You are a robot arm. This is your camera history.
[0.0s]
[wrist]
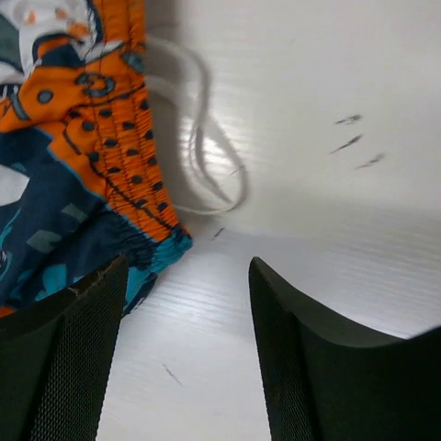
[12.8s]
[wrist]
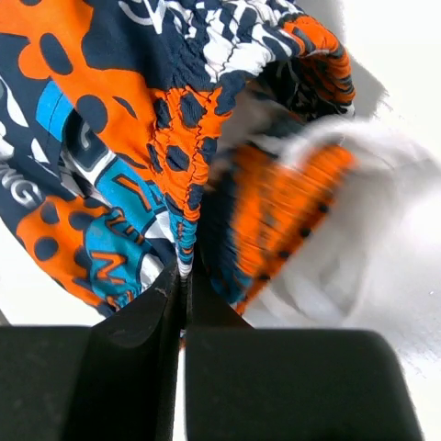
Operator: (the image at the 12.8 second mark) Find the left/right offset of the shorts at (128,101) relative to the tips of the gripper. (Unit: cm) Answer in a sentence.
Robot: To line the gripper up with the shorts at (128,101), it needs to move 2 cm left.
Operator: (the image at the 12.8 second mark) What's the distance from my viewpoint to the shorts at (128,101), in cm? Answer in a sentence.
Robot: The distance between the camera and the shorts at (128,101) comes out to 12 cm.
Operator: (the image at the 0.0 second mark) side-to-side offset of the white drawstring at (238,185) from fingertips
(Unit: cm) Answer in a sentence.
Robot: The left/right displacement of the white drawstring at (238,185) relative to the tool tip is 3 cm right.
